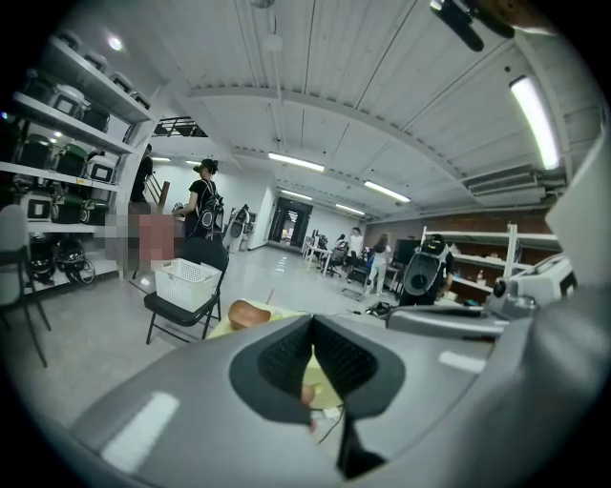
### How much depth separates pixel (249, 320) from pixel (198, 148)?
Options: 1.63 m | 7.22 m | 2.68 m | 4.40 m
2.68 m

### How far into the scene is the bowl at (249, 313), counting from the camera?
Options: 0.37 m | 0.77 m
0.77 m

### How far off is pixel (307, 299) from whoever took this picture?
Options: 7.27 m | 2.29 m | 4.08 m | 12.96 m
2.29 m

